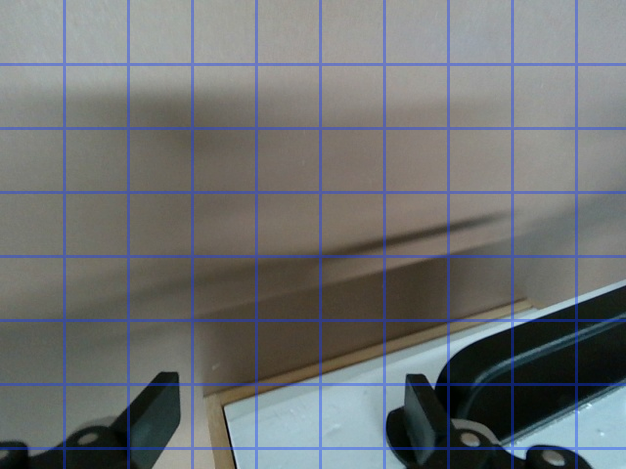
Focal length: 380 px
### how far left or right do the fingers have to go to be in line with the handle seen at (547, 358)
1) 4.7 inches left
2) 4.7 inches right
2) 4.7 inches right

